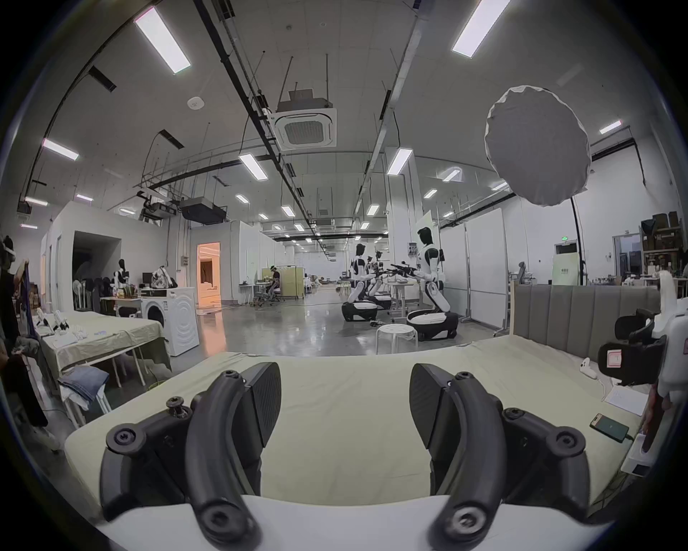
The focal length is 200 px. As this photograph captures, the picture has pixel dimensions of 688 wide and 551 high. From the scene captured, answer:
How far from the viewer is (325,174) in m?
7.38

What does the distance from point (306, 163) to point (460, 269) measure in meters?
6.42

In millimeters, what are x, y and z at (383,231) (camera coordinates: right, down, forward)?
(1687, -1947, 8642)

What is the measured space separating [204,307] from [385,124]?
7.66 meters

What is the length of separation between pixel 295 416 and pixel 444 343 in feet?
7.87

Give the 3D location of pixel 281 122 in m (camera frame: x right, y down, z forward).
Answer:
(-0.966, -2.342, 2.435)

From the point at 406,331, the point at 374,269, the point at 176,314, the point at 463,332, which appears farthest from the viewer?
the point at 374,269

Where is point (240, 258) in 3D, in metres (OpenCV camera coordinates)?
(-3.766, -0.646, 6.792)

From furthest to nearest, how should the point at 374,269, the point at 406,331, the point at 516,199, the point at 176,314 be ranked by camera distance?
the point at 516,199 > the point at 374,269 > the point at 176,314 > the point at 406,331

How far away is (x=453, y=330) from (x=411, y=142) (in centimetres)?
611.6

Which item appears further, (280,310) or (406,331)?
(280,310)

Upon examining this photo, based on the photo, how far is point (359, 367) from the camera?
94.6 cm

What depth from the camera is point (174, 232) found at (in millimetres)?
5655

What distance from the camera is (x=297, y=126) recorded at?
2560 mm

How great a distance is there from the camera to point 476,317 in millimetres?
3035

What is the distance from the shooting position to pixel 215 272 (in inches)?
266.80

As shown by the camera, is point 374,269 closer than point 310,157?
Yes

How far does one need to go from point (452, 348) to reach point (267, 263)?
317.40 inches

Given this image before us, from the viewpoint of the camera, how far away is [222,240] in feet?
21.82

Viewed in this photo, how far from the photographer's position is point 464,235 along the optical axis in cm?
329.8

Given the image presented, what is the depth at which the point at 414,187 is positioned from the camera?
20.516ft

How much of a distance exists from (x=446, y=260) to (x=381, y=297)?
194.6 cm

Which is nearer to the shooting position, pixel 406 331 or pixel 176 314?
pixel 406 331
